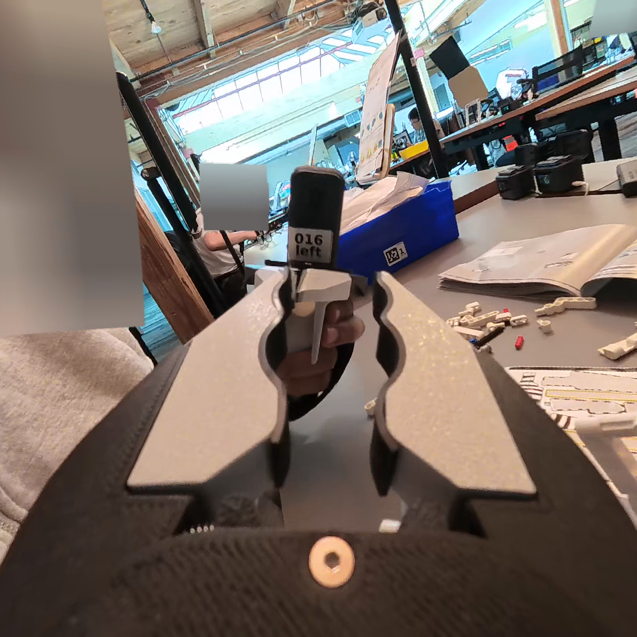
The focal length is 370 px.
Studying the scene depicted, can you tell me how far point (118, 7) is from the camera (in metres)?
4.072

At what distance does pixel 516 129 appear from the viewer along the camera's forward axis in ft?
7.355

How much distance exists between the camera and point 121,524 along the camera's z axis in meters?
0.060

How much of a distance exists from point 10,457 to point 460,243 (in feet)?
2.060

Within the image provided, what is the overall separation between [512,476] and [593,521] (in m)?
0.012

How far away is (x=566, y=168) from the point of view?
0.610 metres

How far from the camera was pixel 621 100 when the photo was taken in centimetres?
167.3

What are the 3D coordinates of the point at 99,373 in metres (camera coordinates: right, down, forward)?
(-0.169, 0.041, 0.297)

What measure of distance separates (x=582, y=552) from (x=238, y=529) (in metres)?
0.051

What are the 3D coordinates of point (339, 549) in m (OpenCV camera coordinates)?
(0.003, 0.032, 0.053)

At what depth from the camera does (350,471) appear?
27.5 centimetres

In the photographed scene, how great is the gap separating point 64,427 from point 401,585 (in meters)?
0.273

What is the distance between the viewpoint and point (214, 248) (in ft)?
7.516

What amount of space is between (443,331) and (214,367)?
0.194 ft

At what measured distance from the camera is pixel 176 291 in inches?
73.88

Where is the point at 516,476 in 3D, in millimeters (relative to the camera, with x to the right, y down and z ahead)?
(35, 27, 64)

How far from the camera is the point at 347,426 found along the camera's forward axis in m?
0.324

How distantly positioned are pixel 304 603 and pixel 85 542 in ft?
0.114
